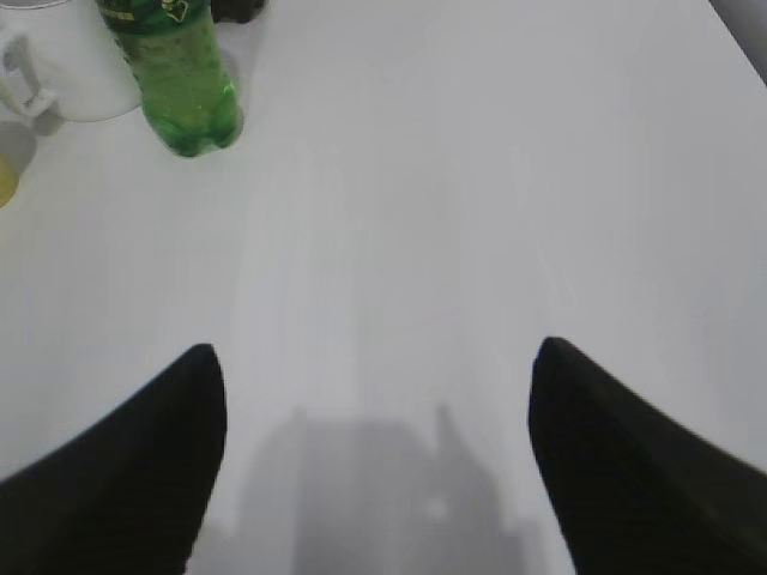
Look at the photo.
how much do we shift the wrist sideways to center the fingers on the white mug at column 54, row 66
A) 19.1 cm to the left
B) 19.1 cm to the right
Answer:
A
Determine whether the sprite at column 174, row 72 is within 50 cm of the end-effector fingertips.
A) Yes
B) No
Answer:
A
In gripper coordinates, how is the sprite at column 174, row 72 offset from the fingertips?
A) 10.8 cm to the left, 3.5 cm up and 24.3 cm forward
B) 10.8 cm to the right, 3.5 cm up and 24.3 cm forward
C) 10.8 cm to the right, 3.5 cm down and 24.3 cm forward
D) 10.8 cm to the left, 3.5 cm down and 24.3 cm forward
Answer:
A
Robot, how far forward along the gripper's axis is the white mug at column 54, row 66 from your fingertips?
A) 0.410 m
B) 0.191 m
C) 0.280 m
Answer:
C
